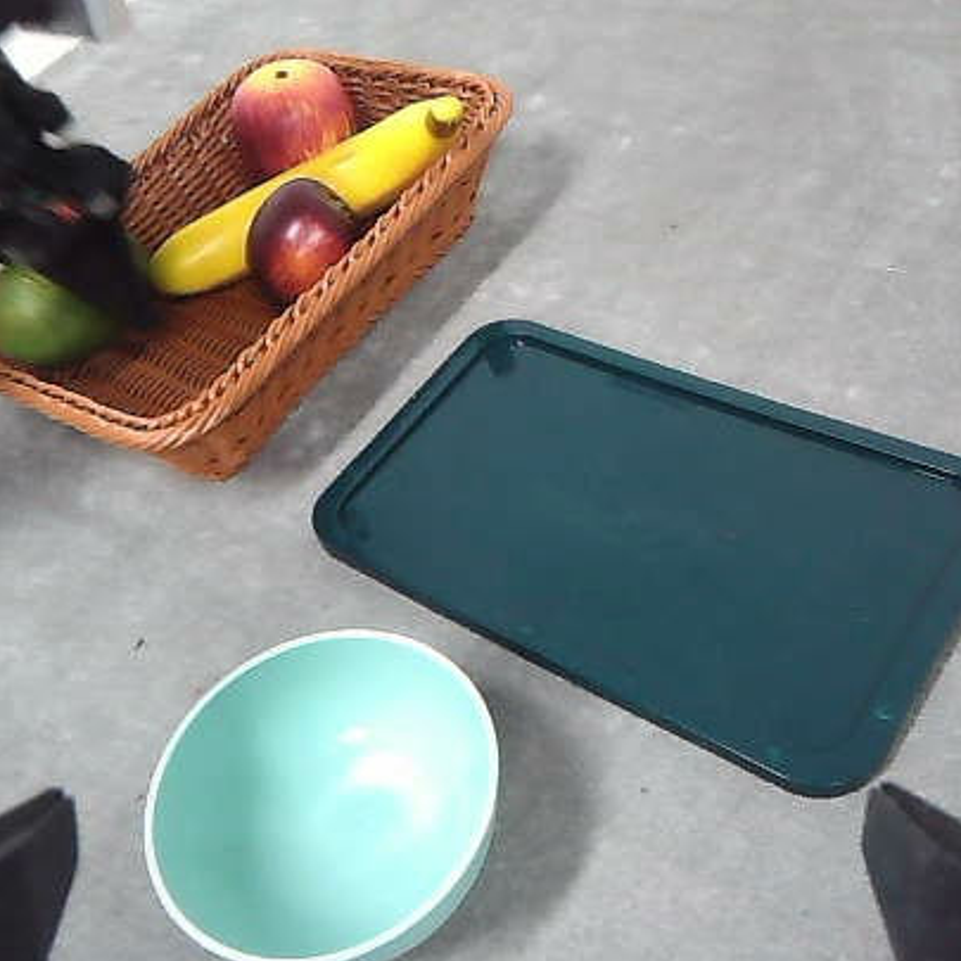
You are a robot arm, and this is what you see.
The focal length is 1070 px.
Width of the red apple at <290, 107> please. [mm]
Something like 64 millimetres.
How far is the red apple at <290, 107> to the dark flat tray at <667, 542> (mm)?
About 332 millimetres apart.
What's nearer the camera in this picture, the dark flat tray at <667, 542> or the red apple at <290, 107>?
It's the dark flat tray.
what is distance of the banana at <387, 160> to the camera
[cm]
Approximately 56.4 centimetres.
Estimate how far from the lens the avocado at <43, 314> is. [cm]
I'd say 53.3 centimetres.
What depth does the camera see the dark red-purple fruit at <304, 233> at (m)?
The depth is 0.534 metres.
